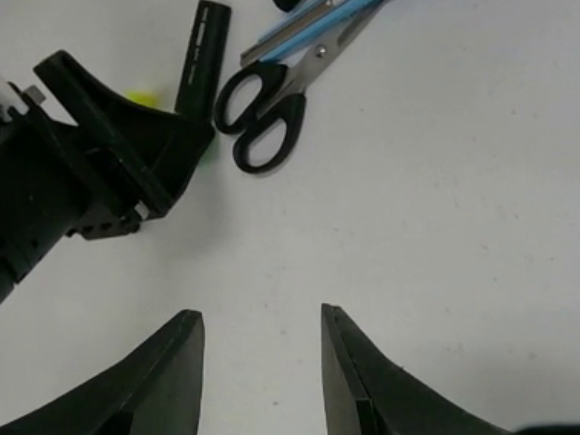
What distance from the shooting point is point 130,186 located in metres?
0.327

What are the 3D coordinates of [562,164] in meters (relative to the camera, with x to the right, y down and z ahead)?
(0.118, -0.023, 0.262)

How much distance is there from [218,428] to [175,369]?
0.340 m

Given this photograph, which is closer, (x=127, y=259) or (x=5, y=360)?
(x=127, y=259)

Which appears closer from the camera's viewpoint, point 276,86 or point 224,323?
point 276,86

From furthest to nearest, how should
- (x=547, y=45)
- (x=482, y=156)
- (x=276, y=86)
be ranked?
1. (x=276, y=86)
2. (x=482, y=156)
3. (x=547, y=45)

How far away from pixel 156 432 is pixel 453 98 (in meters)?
0.242

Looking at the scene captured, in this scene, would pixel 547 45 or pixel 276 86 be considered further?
pixel 276 86

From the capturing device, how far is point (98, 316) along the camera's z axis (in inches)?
20.15

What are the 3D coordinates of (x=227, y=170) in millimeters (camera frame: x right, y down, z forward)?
(-41, -30, 397)

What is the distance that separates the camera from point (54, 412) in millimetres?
83

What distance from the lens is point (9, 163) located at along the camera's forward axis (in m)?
0.288

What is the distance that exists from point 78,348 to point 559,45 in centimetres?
45.6

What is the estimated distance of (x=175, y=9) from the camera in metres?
0.420

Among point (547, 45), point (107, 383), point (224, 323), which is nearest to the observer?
point (107, 383)

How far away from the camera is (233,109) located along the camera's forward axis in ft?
1.270

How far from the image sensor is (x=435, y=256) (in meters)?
0.304

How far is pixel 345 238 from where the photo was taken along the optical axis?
0.339 m

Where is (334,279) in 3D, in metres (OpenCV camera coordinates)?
(0.025, 0.036, 0.346)

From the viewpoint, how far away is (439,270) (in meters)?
0.302

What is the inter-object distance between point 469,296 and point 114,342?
0.320 metres

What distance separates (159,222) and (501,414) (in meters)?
0.271

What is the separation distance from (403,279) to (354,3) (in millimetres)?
143
